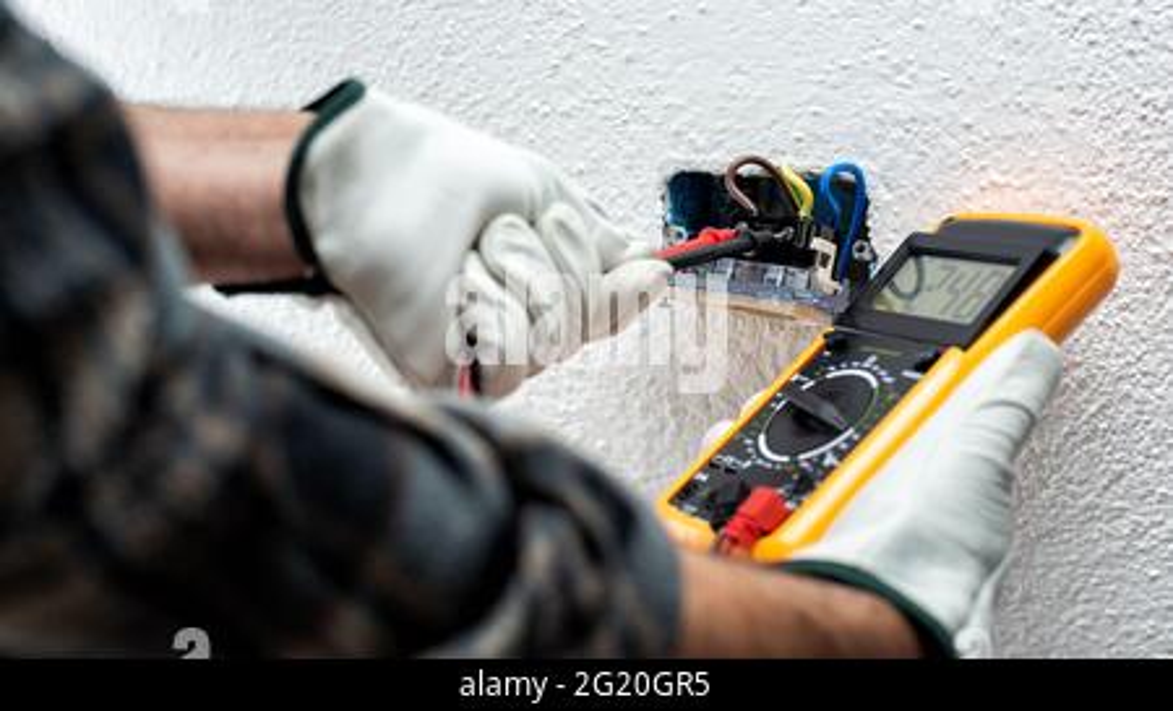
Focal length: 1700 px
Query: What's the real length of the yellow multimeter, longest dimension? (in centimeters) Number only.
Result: 18.9
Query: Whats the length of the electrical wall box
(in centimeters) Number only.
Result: 9.4
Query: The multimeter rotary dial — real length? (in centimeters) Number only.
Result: 5.4
